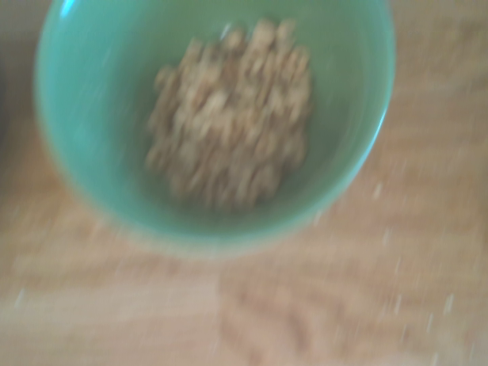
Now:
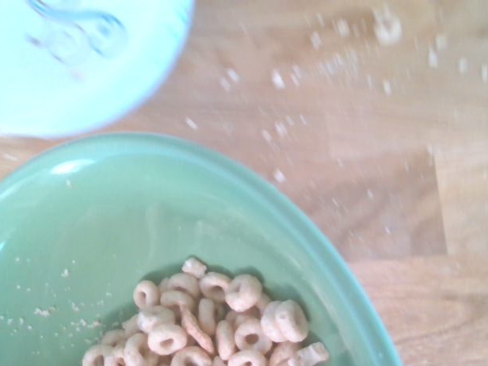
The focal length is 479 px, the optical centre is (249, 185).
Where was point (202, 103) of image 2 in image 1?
out of view
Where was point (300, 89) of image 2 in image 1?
out of view
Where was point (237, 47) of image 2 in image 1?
out of view
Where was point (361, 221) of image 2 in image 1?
out of view
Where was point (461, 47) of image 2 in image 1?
out of view
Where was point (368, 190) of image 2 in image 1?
out of view
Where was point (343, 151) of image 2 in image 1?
out of view
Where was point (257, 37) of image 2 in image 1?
out of view
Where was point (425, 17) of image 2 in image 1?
out of view
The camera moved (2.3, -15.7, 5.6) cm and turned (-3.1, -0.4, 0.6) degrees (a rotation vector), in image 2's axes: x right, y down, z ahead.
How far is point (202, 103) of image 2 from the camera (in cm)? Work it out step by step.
Match in image 1: out of view, so can't triangulate
Depth ~ 23.0 cm
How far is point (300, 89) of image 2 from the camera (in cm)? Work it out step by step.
Match in image 1: out of view, so can't triangulate
Depth ~ 22.9 cm
